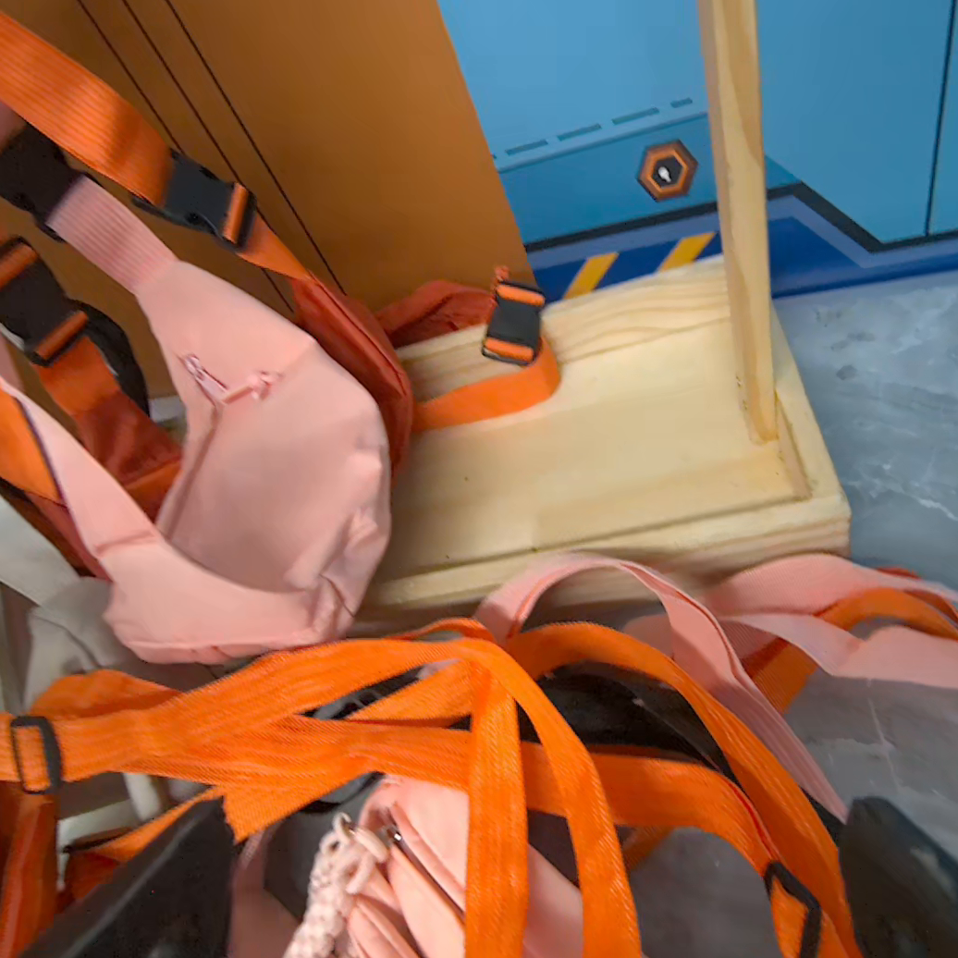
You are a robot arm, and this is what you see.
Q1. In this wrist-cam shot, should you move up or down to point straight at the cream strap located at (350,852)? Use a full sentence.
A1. For the jaws to point directly at the cream strap located at (350,852), the camera frame direction is down.

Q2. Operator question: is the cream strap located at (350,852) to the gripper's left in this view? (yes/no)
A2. yes

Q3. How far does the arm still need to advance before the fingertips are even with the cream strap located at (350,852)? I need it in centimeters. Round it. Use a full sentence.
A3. The approach depth from the fingertips to the cream strap located at (350,852) is about 11 centimetres.

